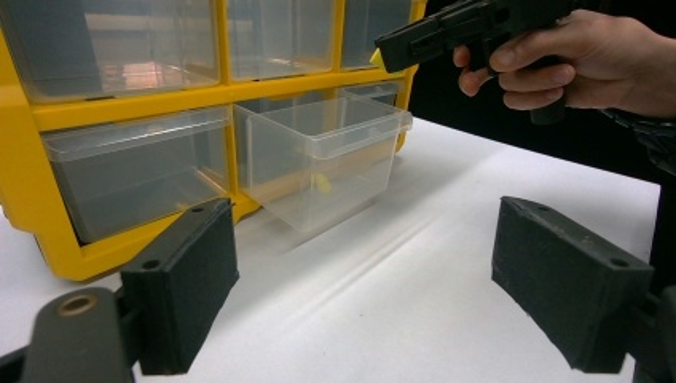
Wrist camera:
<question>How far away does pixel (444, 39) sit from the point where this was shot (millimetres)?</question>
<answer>229</answer>
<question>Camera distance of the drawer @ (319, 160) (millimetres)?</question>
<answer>241</answer>
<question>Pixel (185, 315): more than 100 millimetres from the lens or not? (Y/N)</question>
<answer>N</answer>
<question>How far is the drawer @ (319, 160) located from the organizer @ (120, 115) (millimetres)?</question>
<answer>127</answer>
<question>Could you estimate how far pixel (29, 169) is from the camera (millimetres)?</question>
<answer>185</answer>
